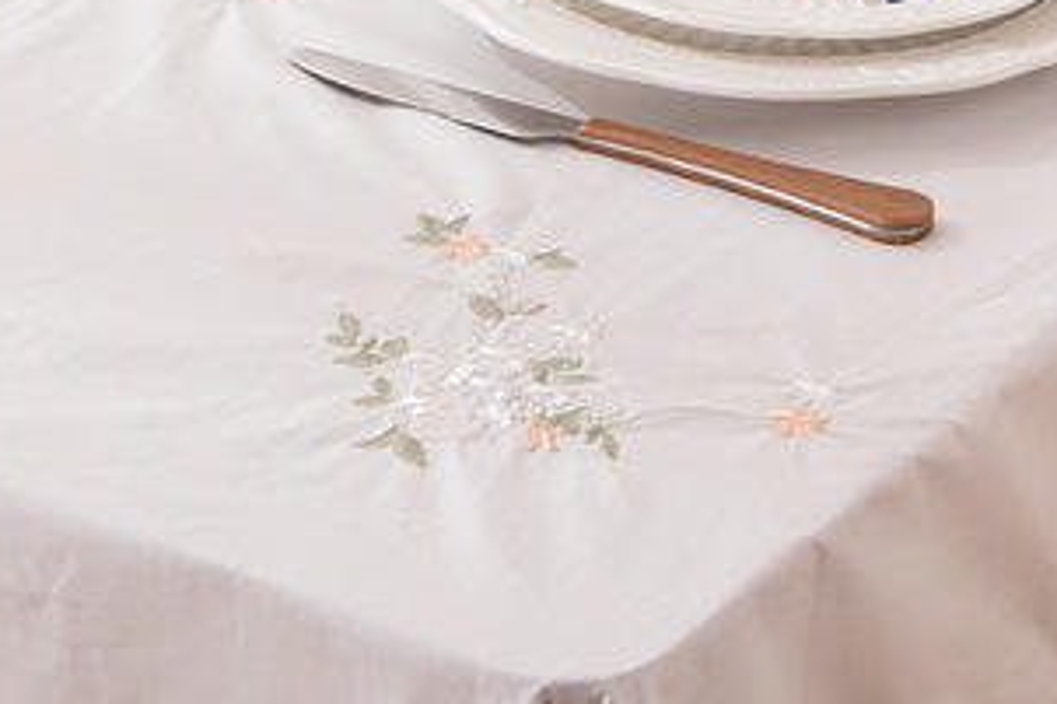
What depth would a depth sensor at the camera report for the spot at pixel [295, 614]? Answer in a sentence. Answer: The spot at pixel [295, 614] appears at a camera distance of 1.73 m.
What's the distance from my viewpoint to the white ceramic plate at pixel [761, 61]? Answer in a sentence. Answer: The range from the camera to the white ceramic plate at pixel [761, 61] is 1.97 m.
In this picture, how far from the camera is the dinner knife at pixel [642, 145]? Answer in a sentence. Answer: The dinner knife at pixel [642, 145] is at a depth of 1.94 m.
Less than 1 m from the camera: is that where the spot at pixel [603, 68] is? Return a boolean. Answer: false
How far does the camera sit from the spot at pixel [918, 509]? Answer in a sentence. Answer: Looking through the camera, the spot at pixel [918, 509] is about 1.79 m away.
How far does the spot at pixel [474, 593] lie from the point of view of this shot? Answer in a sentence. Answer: The distance between the lens and the spot at pixel [474, 593] is 1.73 m.
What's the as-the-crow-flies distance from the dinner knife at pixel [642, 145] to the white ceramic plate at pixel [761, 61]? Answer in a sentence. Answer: The segment joining the dinner knife at pixel [642, 145] and the white ceramic plate at pixel [761, 61] has a length of 0.06 m.
